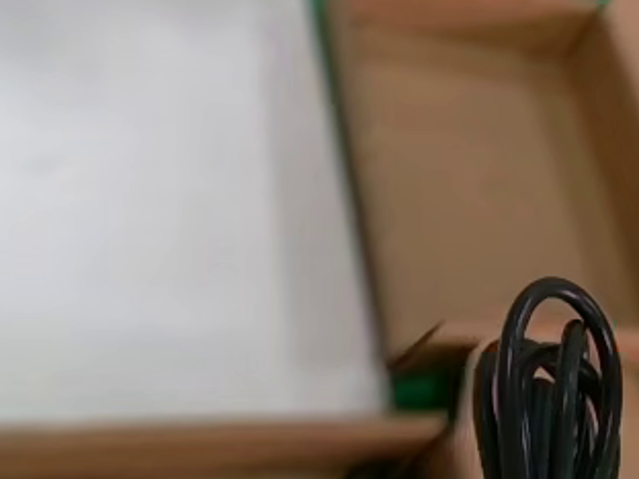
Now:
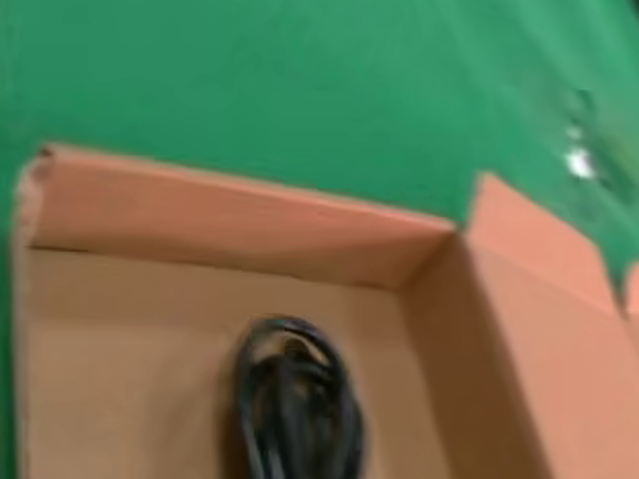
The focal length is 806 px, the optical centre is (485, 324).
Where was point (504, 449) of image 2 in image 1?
[634, 151]
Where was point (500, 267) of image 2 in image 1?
[634, 35]
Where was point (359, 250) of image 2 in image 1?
[533, 24]
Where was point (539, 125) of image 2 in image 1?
out of view
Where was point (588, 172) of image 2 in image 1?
out of view
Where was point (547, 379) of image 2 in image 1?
out of view
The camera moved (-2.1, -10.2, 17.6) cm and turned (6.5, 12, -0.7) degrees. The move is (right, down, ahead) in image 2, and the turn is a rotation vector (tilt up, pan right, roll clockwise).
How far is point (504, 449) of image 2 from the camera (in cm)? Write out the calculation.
Match in image 1: (634, 151)
Lens distortion: small
With the camera's turn undone = (634, 151) rotated by (-6.5, -12, 0.7) degrees = (464, 248)
Shift in y = 248 - 449 = -201 px
Pixels from centre = 248 - 324 = -76 px
Depth = (focal length × move down - pixels from centre × move ahead) / shift = (806 × (-10.2) - (-76) × 17.6) / (-201) = (-8221.2 - (-1337.6)) / (-201) = -6883.6 / (-201) = 34.2 cm
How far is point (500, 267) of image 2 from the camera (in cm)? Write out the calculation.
Match in image 1: (634, 35)
Lens distortion: small
With the camera's turn undone = (634, 35) rotated by (-6.5, -12, 0.7) degrees = (464, 139)
Shift in y = 139 - 267 = -128 px
Pixels from centre = 139 - 324 = -185 px
Depth = (focal length × move down - pixels from centre × move ahead) / shift = (806 × (-10.2) - (-185) × 17.6) / (-128) = (-8221.2 - (-3256)) / (-128) = -4965.2 / (-128) = 38.8 cm
